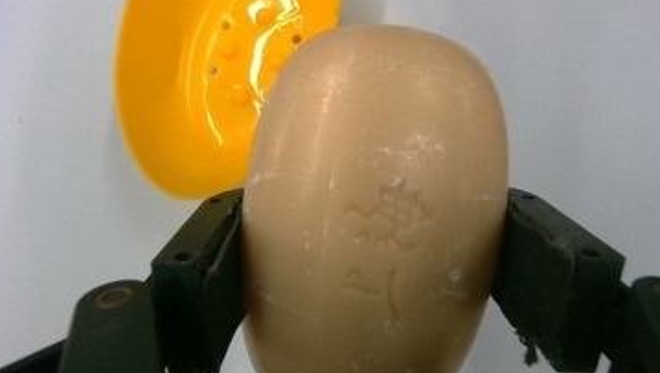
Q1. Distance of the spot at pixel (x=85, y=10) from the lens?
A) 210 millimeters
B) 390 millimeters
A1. A

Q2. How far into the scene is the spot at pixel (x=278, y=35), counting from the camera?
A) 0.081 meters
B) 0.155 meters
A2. B

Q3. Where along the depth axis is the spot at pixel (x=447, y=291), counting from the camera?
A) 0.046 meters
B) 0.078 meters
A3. B

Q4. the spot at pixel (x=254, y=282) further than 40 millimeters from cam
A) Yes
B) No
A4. A

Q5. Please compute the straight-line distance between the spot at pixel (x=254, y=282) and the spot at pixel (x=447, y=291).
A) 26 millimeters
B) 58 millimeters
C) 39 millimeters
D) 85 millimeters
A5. C

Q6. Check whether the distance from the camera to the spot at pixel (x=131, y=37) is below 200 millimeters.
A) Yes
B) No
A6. A

